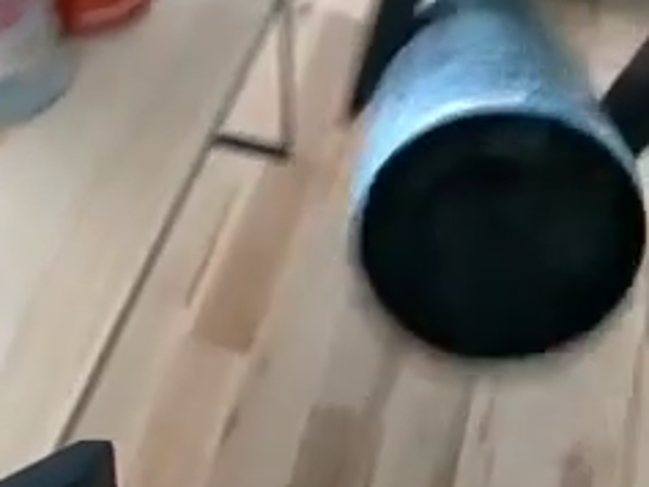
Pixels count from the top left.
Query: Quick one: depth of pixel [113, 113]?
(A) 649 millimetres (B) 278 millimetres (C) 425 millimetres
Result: C
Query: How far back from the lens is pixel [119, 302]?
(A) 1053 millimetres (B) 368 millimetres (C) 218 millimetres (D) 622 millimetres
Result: B
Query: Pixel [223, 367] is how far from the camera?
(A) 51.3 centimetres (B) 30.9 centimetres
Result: A
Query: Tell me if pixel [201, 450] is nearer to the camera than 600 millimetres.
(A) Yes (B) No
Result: A
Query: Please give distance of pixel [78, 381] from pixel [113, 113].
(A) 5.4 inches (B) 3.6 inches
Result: A
